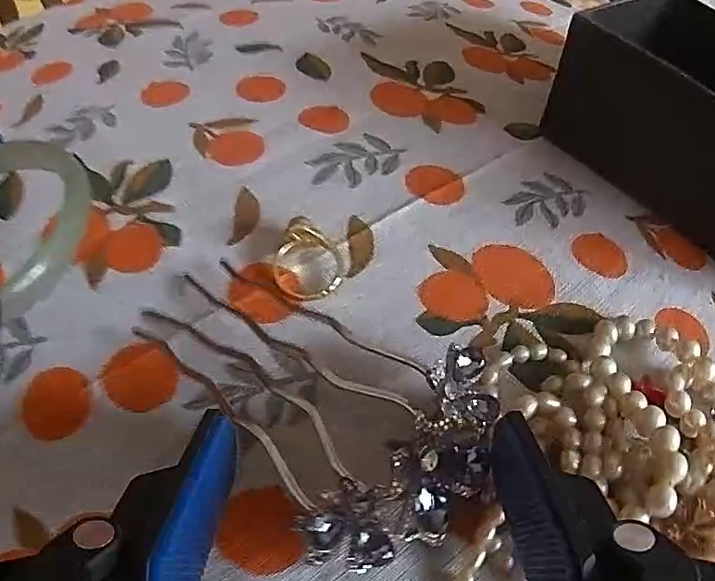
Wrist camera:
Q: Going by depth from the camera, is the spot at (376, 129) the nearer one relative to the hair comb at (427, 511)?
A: no
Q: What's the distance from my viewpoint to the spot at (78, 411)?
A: 12.8cm
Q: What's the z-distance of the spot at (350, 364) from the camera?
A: 14.6cm
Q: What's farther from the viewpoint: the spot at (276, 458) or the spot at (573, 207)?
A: the spot at (573, 207)
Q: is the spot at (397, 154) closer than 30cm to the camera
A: yes
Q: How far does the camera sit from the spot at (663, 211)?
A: 19.4cm
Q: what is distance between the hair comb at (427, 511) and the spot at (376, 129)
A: 14.5cm
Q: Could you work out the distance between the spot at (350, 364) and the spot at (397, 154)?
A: 9.0cm
